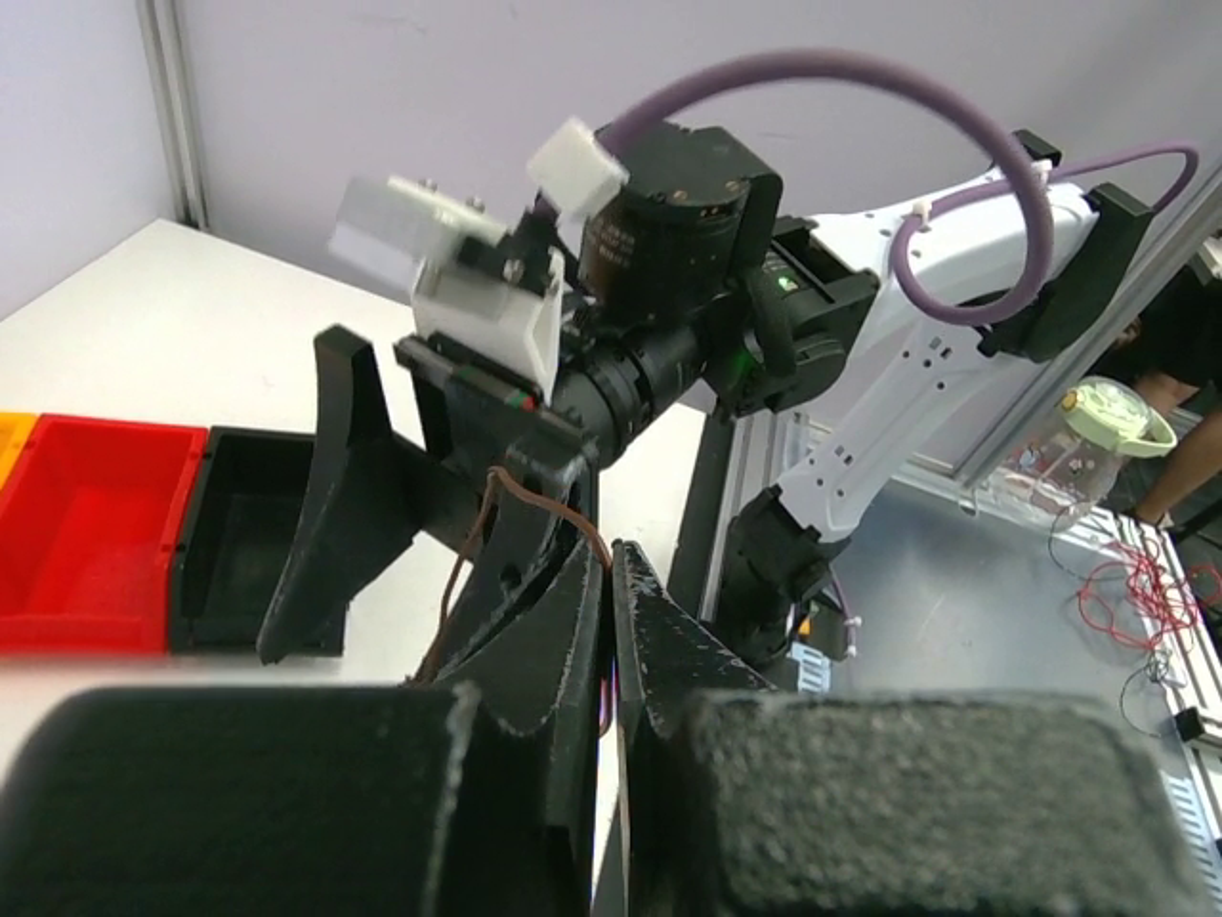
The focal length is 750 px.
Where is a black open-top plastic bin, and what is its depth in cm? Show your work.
Position in the image: (243, 511)
Edge pixels: (208, 649), (263, 430)
Apparent span = sqrt((263 - 208)**2 + (649 - 430)**2) = 226 px
Physical span ~ 17.8 cm
Depth = focal length * physical span / apparent span = 750 * 17.8 / 226 = 59.1 cm
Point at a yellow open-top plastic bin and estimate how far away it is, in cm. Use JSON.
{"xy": [14, 425], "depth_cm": 56.3}
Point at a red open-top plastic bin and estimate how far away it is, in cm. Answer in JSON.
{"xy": [96, 495], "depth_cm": 61.8}
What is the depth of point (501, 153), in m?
0.795
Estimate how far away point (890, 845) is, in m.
0.029
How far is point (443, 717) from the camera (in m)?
0.038
